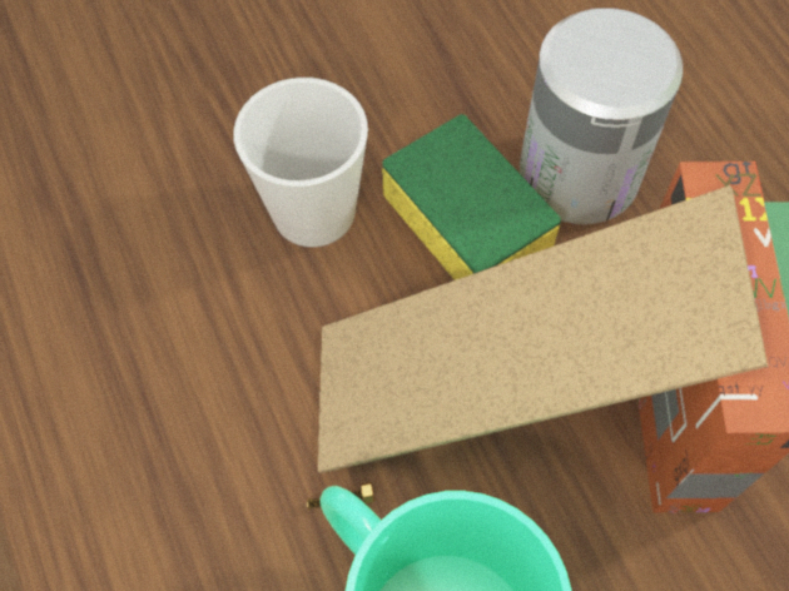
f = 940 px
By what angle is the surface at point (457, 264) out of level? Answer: roughly 90 degrees
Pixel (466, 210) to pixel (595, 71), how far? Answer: roughly 0.104 m
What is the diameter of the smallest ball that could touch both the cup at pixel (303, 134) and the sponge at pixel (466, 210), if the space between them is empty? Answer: roughly 0.014 m
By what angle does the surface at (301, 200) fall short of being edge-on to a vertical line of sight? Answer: roughly 8 degrees
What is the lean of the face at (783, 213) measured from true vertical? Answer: roughly 90 degrees
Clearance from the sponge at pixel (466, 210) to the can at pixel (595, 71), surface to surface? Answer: roughly 0.009 m
